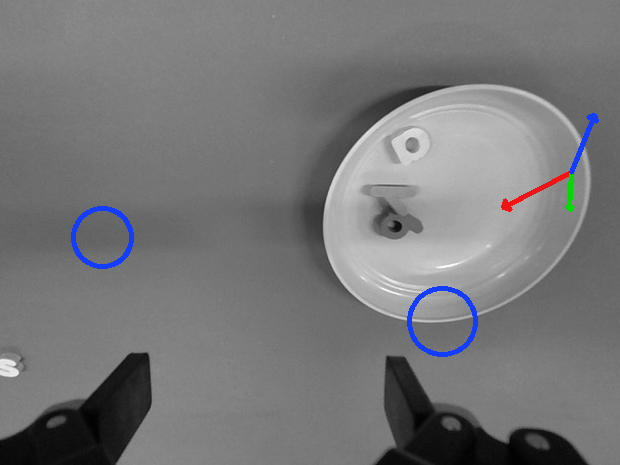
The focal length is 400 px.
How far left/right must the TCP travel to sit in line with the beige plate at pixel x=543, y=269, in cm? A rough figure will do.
Right by 21 centimetres.
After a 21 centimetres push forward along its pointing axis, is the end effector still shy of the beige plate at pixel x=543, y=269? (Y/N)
N.
